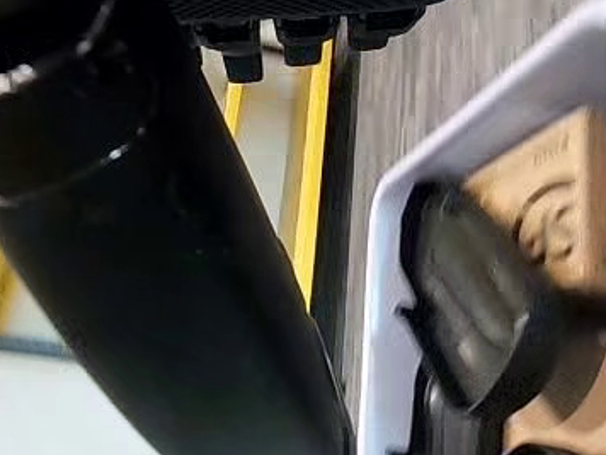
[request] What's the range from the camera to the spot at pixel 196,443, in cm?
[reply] ~7.9 centimeters
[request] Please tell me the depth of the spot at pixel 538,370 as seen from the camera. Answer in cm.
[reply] ~37.8 centimeters
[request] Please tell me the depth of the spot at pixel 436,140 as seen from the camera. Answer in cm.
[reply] ~53.2 centimeters
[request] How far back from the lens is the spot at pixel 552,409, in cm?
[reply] ~40.3 centimeters
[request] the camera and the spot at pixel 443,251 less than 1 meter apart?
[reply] yes
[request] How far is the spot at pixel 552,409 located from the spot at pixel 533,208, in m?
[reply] ~0.151 meters
